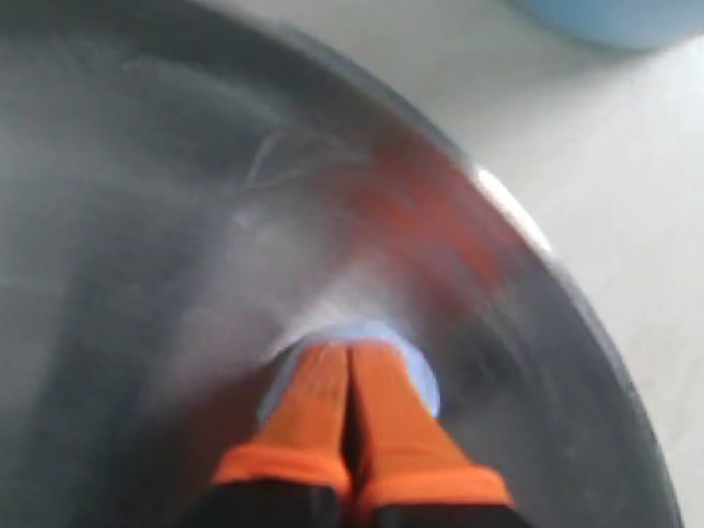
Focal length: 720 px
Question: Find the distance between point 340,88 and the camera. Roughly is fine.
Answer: Maybe 116 mm.

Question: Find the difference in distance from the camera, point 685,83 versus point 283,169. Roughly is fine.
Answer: Looks like 25 mm.

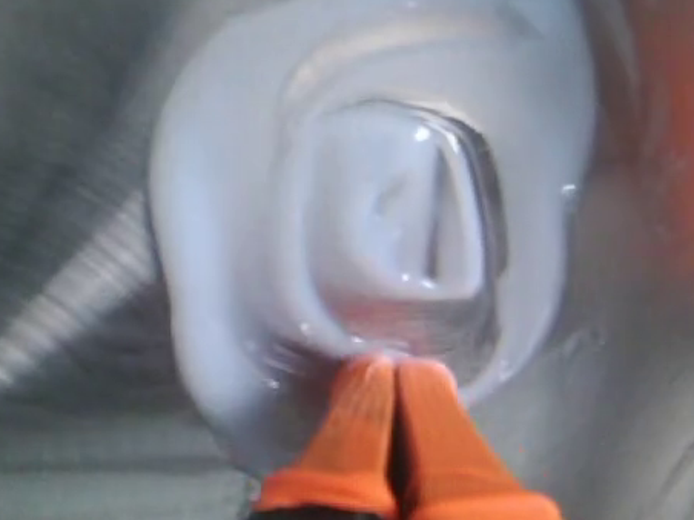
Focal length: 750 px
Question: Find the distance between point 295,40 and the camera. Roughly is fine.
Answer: Maybe 103 mm.

